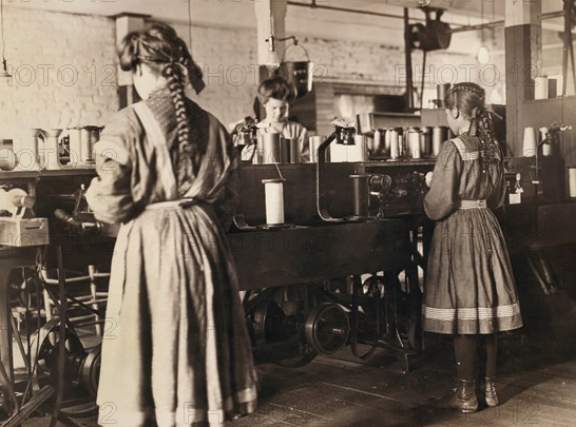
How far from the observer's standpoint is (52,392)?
135 inches

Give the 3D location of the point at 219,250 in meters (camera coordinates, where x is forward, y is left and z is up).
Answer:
(2.66, 0.24, -0.13)

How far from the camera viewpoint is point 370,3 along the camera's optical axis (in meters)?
9.93

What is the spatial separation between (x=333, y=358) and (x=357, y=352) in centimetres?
33

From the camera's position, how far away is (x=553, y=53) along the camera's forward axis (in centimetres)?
1409

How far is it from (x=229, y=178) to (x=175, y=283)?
18.4 inches

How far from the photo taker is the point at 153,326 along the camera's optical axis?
101 inches

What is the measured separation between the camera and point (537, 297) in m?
5.11

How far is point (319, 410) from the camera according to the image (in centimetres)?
402

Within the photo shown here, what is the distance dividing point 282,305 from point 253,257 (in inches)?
38.6

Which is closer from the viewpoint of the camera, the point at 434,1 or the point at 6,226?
the point at 6,226

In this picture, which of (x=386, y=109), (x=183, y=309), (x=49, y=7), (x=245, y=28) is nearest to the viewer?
(x=183, y=309)

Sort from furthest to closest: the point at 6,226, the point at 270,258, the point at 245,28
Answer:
the point at 245,28, the point at 270,258, the point at 6,226

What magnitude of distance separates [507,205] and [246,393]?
3.02 m

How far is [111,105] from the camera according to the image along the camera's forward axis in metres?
9.33

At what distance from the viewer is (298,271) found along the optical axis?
391 cm

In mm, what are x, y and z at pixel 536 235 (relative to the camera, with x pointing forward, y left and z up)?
(5112, -1659, -148)

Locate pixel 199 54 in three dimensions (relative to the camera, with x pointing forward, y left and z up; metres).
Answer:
(10.10, 1.16, 2.10)

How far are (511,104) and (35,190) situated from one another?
14.8 feet

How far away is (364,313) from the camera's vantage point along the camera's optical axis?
16.0ft

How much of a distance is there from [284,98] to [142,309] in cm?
286

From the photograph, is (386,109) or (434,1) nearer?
(434,1)

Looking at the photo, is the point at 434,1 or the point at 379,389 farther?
the point at 434,1
